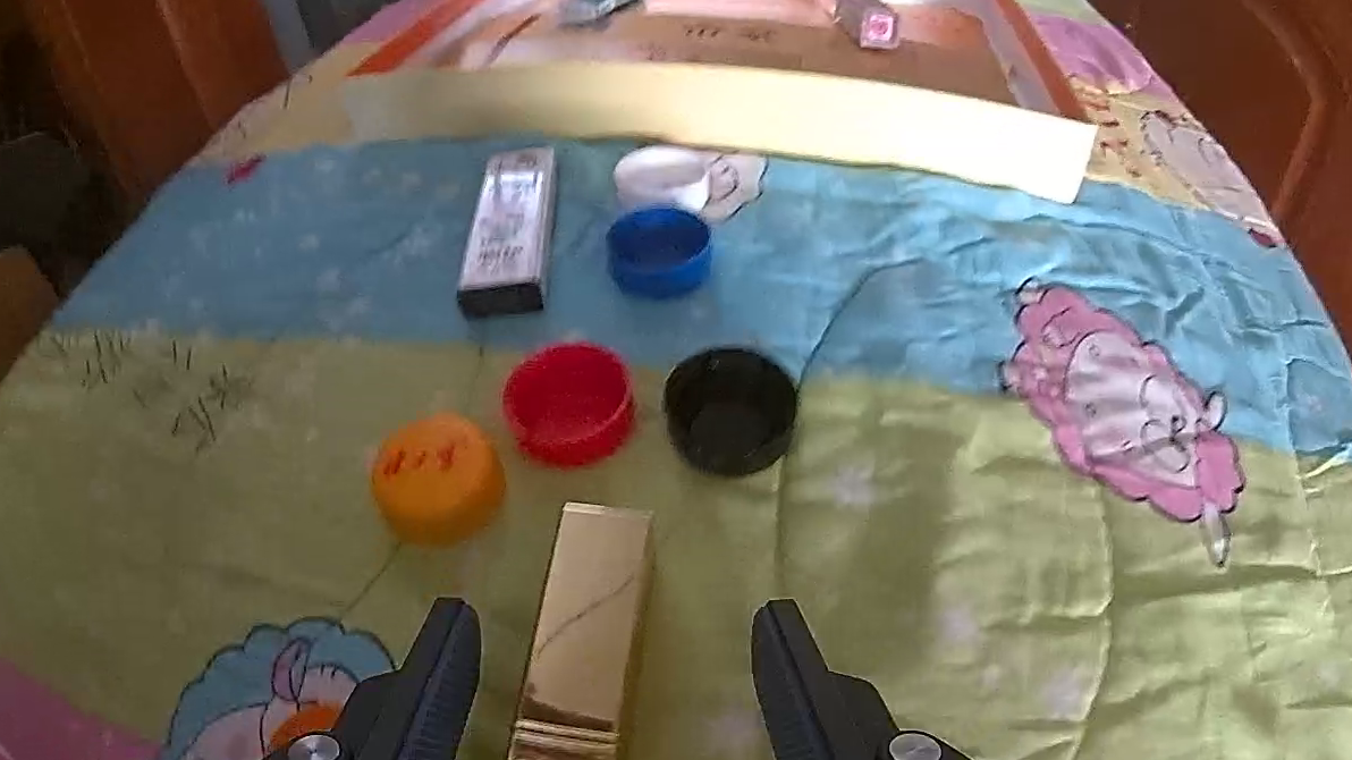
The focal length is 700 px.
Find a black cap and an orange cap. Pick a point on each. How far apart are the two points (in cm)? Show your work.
Black cap: at (732, 410), depth ≈ 15.8 cm
Orange cap: at (439, 478), depth ≈ 15.0 cm
Difference across the image ≈ 6.7 cm
Depth difference = 15.8 − 15.0 = 0.8 cm
Straight-line distance = √(difference across the image² + depth difference²) = √(6.7² + 0.8²) = 6.7 cm
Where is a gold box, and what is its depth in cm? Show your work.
Position in the image: (590, 657)
Edges: (530, 655), (630, 675)
Size in pixels = √((630 − 530)² + (675 − 655)²) = 102 px
Actual size ≈ 1.8 cm
Depth = focal length × actual size ÷ size in pixels = 700 × 1.8 ÷ 102 = 12.4 cm
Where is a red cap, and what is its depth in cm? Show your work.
Position in the image: (569, 404)
Edges: (504, 416), (633, 395)
Size in pixels = √((633 − 504)² + (416 − 395)²) = 131 px
Actual size ≈ 3.0 cm
Depth = focal length × actual size ÷ size in pixels = 700 × 3.0 ÷ 131 = 16.0 cm
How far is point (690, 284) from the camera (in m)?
0.191
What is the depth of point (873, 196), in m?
0.213
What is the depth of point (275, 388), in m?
0.189
